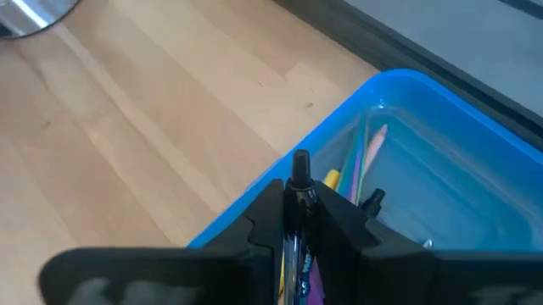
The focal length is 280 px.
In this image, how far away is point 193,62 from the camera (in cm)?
22.5

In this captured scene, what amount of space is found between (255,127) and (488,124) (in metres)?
0.141

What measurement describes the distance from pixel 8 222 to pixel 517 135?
0.343 metres

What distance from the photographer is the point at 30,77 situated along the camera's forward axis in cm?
23.8

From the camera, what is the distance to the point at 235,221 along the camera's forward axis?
2.79 inches

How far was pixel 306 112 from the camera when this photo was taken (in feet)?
0.651

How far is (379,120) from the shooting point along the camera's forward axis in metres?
0.188

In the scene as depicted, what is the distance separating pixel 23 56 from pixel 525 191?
399mm

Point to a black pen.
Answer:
(299, 173)

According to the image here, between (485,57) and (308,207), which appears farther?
(485,57)

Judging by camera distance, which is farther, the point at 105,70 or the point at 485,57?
the point at 105,70

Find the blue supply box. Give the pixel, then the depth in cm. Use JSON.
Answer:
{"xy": [441, 161], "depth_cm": 17.5}

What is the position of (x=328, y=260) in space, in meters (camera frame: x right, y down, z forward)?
(0.017, 0.032, 0.080)

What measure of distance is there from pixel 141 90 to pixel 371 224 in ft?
0.695

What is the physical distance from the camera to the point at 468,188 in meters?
0.167

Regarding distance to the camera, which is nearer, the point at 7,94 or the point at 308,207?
the point at 308,207

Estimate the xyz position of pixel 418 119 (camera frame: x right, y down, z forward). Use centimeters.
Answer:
(9.9, -2.1, 18.2)

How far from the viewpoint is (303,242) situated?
9.2 cm

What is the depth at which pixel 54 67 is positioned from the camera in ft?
0.784
